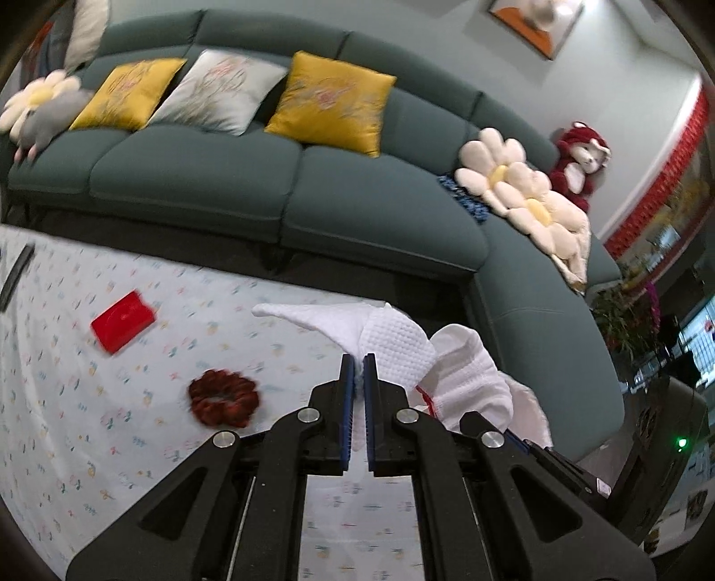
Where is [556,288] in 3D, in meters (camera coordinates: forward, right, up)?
(0.876, 0.775, 0.006)

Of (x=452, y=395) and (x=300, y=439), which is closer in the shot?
(x=300, y=439)

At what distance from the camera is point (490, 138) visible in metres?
1.085

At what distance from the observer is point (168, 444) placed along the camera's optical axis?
0.221 metres

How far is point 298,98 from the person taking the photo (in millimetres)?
824

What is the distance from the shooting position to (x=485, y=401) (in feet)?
0.530

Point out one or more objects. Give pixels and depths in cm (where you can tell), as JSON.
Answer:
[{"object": "dark remote", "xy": [16, 277]}, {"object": "white embossed paper towel", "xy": [384, 342], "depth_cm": 13.5}, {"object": "red packet", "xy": [123, 321], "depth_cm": 25.6}, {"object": "dark red scrunchie", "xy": [224, 398], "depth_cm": 27.4}, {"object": "floral tablecloth", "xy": [67, 358]}, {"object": "green sofa", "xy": [268, 179], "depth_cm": 70.2}]

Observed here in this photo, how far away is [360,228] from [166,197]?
0.576m

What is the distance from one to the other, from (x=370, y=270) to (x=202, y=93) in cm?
99.9

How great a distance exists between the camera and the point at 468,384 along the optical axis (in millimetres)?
168

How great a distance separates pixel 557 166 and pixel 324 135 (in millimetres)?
1457

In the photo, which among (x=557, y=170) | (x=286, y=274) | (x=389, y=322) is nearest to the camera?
(x=389, y=322)

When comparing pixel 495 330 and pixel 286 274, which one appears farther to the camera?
pixel 286 274

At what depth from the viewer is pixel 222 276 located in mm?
393

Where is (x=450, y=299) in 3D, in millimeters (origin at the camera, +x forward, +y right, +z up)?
(1252, 432, -45)

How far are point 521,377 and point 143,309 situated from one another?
2.748 ft

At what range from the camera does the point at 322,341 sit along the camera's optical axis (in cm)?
39.1

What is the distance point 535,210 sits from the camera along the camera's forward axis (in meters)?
1.130
